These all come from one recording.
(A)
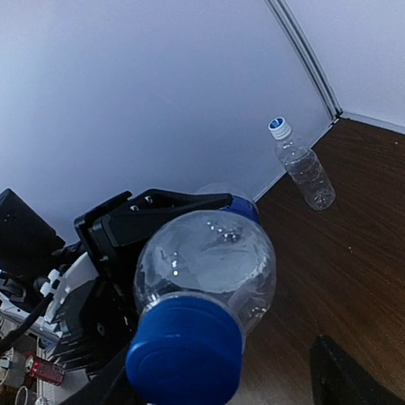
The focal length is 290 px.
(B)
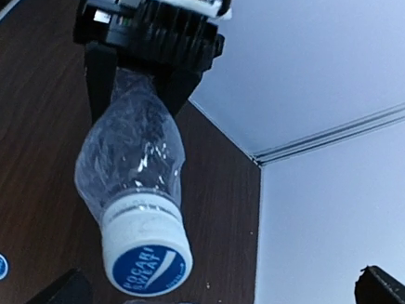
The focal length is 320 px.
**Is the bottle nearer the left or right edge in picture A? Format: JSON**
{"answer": "right"}

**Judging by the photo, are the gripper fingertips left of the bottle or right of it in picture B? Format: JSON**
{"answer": "right"}

